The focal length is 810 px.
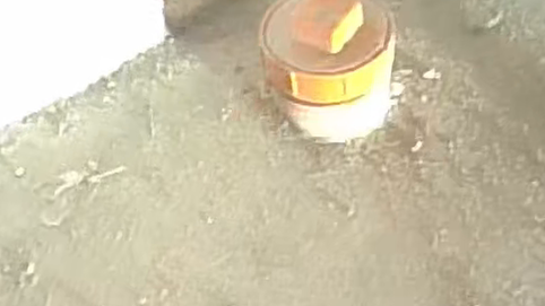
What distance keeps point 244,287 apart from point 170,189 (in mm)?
126

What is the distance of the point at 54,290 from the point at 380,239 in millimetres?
282

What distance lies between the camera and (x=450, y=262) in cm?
67.6

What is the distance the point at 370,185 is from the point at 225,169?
135 millimetres

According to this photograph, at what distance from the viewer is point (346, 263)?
0.69m

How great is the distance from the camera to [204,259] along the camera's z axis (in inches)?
27.62

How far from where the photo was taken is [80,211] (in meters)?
0.74

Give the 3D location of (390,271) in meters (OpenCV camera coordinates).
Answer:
(0.099, 0.099, 0.678)

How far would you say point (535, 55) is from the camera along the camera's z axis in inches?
31.50

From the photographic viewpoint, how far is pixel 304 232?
0.71 m

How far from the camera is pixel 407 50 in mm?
824

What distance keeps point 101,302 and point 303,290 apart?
0.557ft

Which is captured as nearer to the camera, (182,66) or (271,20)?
(271,20)

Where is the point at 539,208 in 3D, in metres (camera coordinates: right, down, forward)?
(0.230, 0.048, 0.693)

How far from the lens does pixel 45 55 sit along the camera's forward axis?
81.1cm

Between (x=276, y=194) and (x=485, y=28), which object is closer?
(x=276, y=194)

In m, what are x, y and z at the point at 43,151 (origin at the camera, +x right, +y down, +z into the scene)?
(-0.221, -0.001, 0.791)

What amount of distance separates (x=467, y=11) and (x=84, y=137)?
1.354 ft

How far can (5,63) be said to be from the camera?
31.30 inches

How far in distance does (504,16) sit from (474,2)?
0.04 metres
